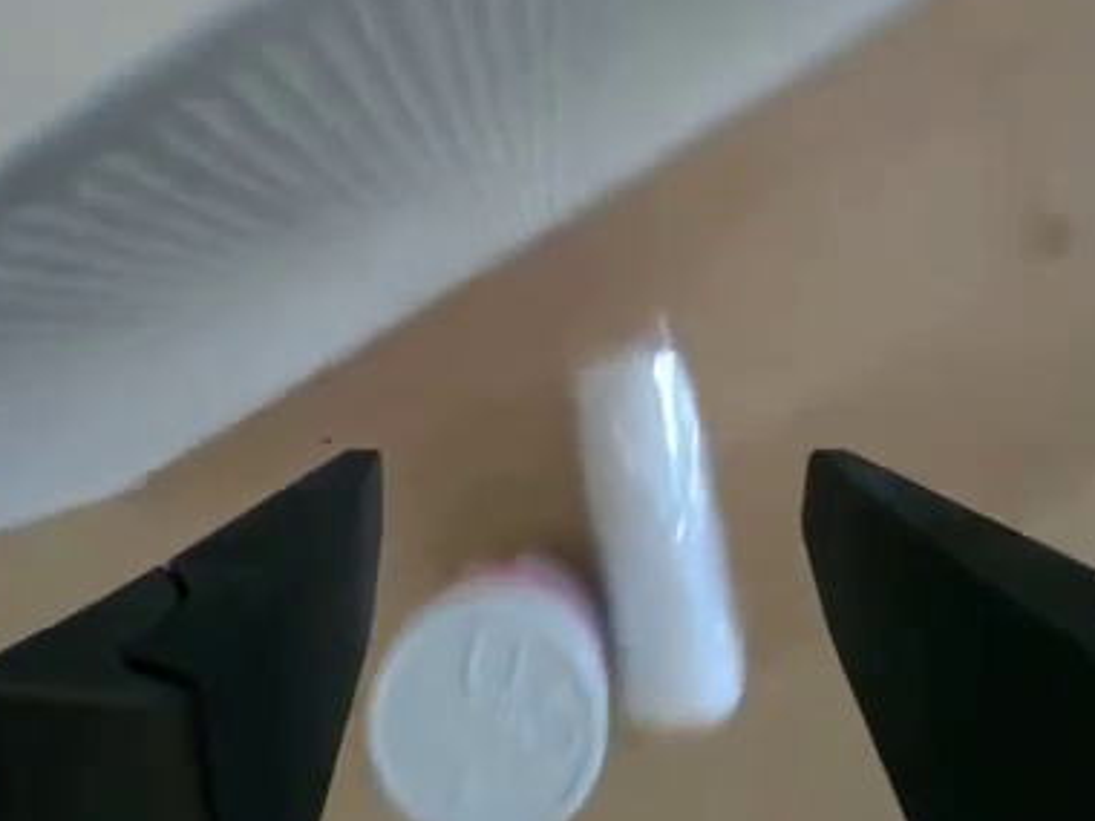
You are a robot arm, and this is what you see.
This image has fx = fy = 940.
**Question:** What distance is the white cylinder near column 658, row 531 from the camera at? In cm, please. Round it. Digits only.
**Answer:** 20

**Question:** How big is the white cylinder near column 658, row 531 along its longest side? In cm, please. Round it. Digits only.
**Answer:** 8

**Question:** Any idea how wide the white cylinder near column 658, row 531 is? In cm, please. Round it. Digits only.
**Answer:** 3

